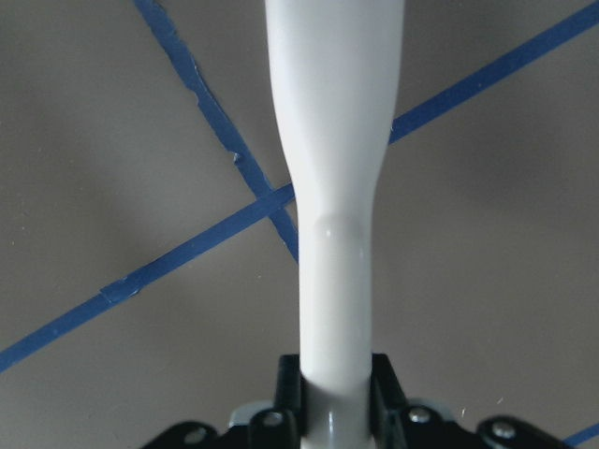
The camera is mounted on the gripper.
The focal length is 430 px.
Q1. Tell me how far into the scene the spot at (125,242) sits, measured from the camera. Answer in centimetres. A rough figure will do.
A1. Roughly 22 centimetres.

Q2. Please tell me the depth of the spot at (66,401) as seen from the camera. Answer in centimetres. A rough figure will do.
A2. Roughly 25 centimetres.

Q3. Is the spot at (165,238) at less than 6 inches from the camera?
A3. No.

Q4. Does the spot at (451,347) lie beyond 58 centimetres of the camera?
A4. No.

